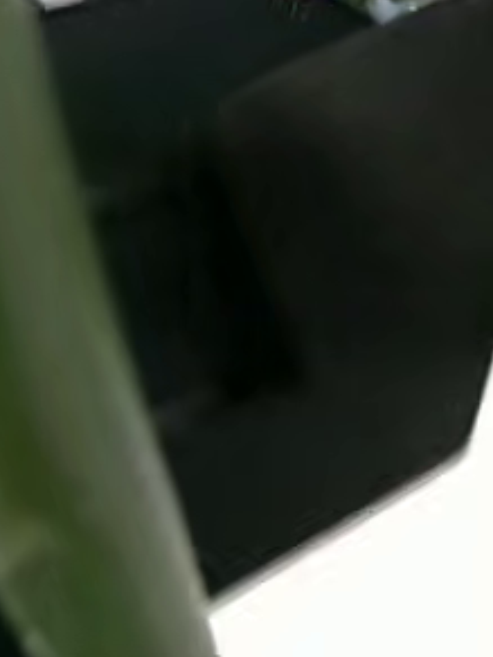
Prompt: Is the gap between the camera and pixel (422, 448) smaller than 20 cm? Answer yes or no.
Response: Yes.

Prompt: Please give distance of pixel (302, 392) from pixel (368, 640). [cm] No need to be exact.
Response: ~40 cm.

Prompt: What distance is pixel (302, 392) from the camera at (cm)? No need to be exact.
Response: ~9 cm.

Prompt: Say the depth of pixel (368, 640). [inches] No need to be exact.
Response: ~18 in.

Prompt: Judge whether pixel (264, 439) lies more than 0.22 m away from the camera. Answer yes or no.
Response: No.

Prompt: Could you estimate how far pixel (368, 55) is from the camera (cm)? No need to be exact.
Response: ~8 cm.

